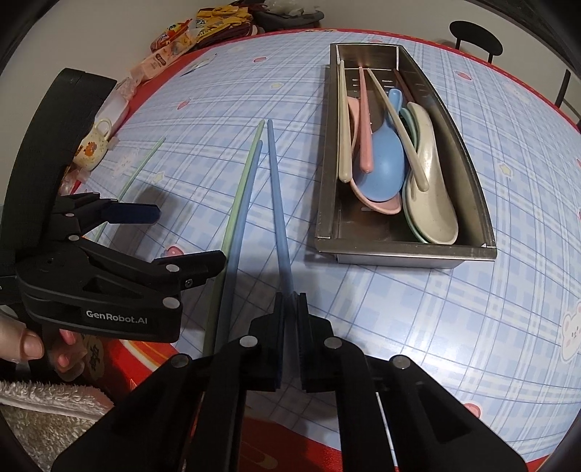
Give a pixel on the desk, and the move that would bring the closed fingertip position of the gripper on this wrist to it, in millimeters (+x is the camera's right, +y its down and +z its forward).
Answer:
[436, 327], offset (88, 15, -23)

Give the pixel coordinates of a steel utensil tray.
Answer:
(483, 203)

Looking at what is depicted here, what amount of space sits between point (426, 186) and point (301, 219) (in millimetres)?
86

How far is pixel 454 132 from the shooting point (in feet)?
0.356

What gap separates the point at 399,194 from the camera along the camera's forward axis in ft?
0.431

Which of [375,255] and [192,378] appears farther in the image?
[375,255]

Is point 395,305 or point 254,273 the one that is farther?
point 254,273

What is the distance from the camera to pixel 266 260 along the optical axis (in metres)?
0.150

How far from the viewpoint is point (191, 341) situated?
14.0 cm

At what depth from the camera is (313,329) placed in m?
0.090

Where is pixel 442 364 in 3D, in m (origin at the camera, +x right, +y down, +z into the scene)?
(0.092, 0.074, 0.095)

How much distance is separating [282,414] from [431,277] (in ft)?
0.413

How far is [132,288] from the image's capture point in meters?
0.076

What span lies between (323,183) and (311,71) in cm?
24.4

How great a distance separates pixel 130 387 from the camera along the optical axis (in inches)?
5.23

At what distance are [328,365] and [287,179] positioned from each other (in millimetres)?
140

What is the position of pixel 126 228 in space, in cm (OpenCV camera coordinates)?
(-18.7, -1.5, 20.8)

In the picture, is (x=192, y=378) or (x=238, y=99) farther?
(x=238, y=99)

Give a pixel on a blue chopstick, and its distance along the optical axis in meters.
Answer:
(278,203), 0.165 meters

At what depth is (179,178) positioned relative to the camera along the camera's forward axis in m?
0.212
